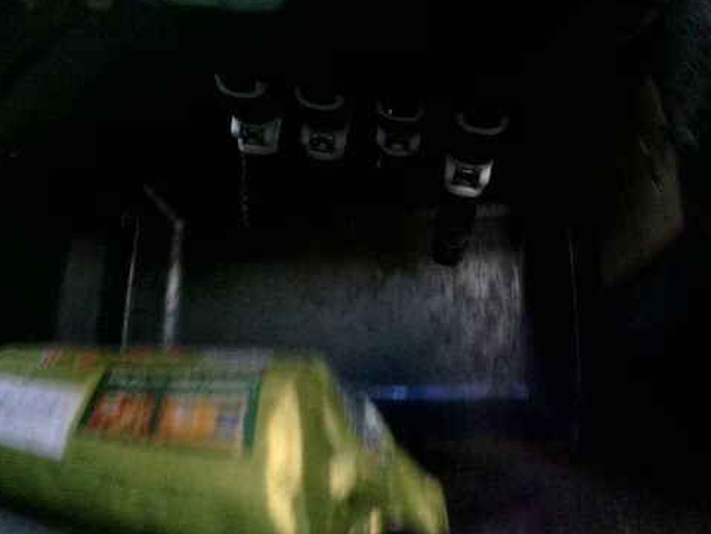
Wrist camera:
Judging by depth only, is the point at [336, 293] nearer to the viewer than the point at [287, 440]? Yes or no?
No.
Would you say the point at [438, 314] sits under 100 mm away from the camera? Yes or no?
No.
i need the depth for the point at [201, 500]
About 95 mm.
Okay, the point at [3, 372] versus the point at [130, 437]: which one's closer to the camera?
The point at [130, 437].
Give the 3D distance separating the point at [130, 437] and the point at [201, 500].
About 22 mm.
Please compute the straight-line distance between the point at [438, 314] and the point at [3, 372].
About 253 mm.
